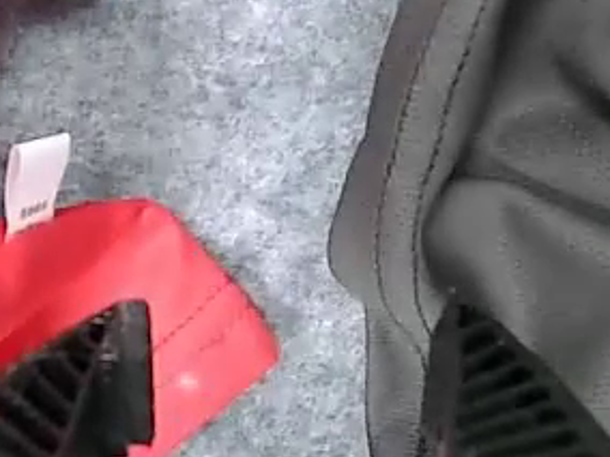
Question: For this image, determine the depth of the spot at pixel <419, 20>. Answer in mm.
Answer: ~180 mm.

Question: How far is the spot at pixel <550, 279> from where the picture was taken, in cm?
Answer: ~19.4 cm.

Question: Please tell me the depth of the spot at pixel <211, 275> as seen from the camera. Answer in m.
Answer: ~0.193 m.

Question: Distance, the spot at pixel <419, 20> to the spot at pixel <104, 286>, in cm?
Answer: ~7.8 cm.

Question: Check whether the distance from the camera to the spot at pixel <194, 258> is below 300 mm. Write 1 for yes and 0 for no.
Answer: 1

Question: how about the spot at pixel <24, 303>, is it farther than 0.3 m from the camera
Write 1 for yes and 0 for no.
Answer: 0

